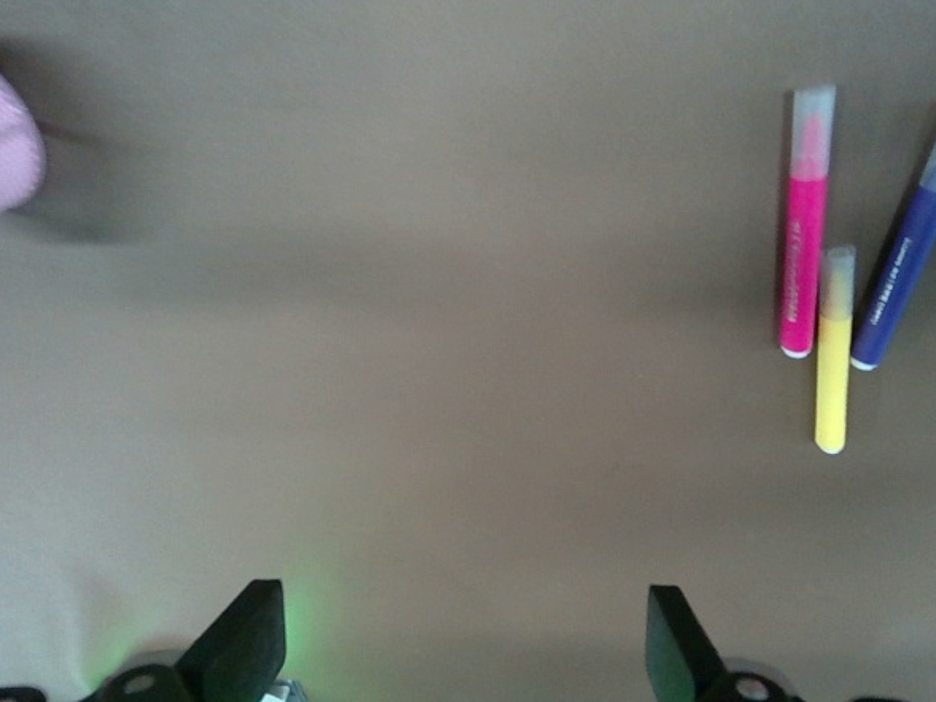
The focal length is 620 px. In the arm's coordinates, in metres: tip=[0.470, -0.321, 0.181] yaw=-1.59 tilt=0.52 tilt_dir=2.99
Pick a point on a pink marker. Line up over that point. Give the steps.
Pink marker: pixel (815, 102)
Going straight down, the gripper lands at: (509, 300)
Error right in the image ~ 0.128 m
Error up in the image ~ 0.096 m
Image right, in the arm's axes = (cos(yaw), sin(yaw)) = (cos(-1.59), sin(-1.59)) = (-0.019, -1.000)
Image up, in the arm's axes = (-sin(yaw), cos(yaw)) = (1.000, -0.019)
Move = error right * image right + error up * image up = 0.128 * (-0.019, -1.000) + 0.096 * (1.000, -0.019) = (0.094, -0.130) m
New position = tip + move = (0.470, -0.321) + (0.094, -0.130) = (0.564, -0.451) m
Length of the move = sqrt(0.094**2 + (-0.130)**2) = 0.160 m
Lined up before the move (within 0.02 m)? 0.160 >= 0.02, so no
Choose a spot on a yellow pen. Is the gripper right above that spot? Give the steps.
Yellow pen: pixel (838, 263)
Going straight down, the gripper lands at: (509, 300)
Error right in the image ~ 0.157 m
Error up in the image ~ 0.026 m
Image right, in the arm's axes = (cos(yaw), sin(yaw)) = (cos(-1.59), sin(-1.59)) = (-0.019, -1.000)
Image up, in the arm's axes = (-sin(yaw), cos(yaw)) = (1.000, -0.019)
Move = error right * image right + error up * image up = 0.157 * (-0.019, -1.000) + 0.026 * (1.000, -0.019) = (0.023, -0.157) m
New position = tip + move = (0.470, -0.321) + (0.023, -0.157) = (0.493, -0.478) m
Length of the move = sqrt(0.023**2 + (-0.157)**2) = 0.159 m
Lined up (within 0.02 m)? 0.159 >= 0.02, so no
